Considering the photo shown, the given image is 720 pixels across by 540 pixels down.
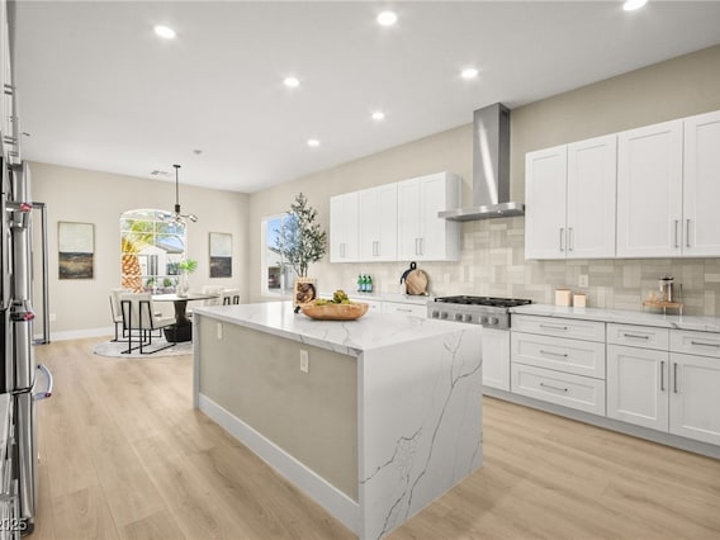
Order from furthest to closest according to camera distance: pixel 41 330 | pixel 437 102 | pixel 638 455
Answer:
1. pixel 41 330
2. pixel 437 102
3. pixel 638 455

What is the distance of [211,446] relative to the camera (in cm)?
271

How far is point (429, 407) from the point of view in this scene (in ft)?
6.66

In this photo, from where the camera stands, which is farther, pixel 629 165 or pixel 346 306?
pixel 629 165

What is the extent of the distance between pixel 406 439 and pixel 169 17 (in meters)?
3.03

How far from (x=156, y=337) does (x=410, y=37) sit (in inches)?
233

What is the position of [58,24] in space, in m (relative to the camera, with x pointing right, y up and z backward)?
(-2.08, 1.70, -2.72)

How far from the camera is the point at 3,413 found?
3.31ft

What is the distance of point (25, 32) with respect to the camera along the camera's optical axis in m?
2.78

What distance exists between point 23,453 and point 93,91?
334cm

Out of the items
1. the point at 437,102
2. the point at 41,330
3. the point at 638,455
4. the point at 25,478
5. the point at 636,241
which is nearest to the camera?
the point at 25,478

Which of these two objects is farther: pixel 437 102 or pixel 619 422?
pixel 437 102

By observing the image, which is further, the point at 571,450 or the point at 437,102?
the point at 437,102

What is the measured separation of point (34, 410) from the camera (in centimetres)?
197

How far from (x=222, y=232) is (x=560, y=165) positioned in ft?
22.4

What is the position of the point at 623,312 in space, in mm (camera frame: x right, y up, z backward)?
(2121, -342, -3155)

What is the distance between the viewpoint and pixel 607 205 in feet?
10.5

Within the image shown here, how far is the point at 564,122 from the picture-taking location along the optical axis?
3.77 metres

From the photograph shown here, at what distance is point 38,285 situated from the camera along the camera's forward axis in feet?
20.5

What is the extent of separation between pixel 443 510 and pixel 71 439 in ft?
8.62

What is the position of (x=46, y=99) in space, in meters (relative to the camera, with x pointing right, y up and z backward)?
(-3.13, 1.70, -3.92)

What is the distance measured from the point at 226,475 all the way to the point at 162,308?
584 centimetres

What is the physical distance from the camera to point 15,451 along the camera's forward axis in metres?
1.75
